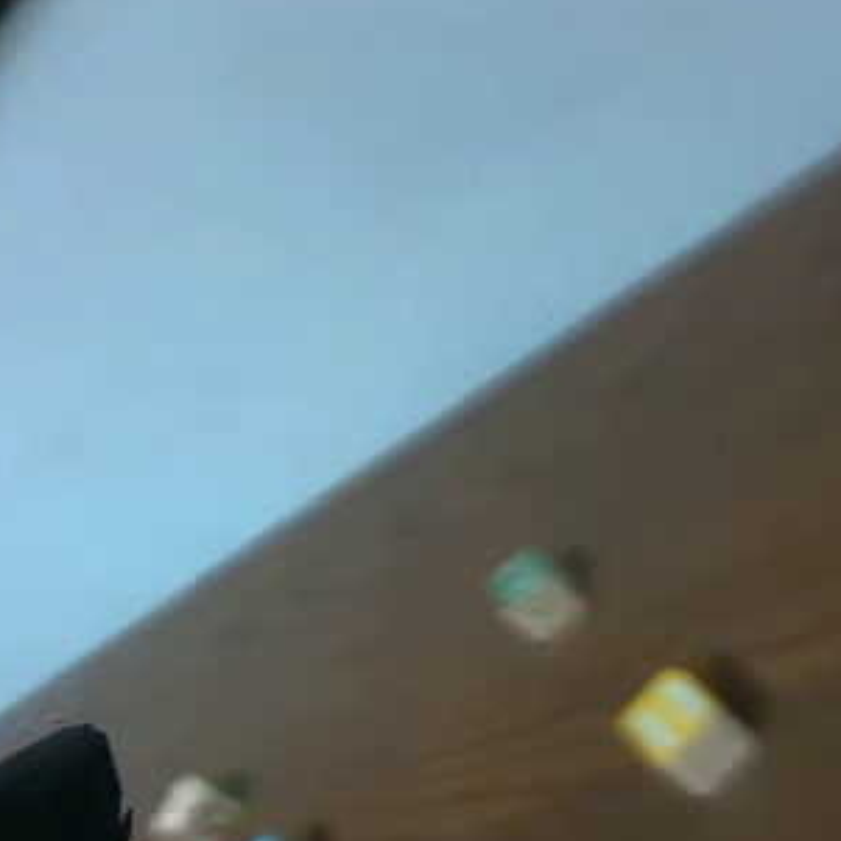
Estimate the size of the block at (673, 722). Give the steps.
Actual span ≈ 4.5 cm
Edges: (641, 690), (728, 777)
Apparent span = sqrt((728 - 641)^2 + (777 - 690)^2) = 123 px
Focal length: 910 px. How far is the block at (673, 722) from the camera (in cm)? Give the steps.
Depth = focal length * actual span / apparent span = 910 * 4.5 / 123 = 33.3 cm
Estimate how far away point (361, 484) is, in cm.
70.9
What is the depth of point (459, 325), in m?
0.657
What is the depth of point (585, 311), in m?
0.641
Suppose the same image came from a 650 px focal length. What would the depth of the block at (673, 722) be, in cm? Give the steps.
Depth = focal length * actual span / apparent span = 650 * 4.5 / 123 = 23.8 cm
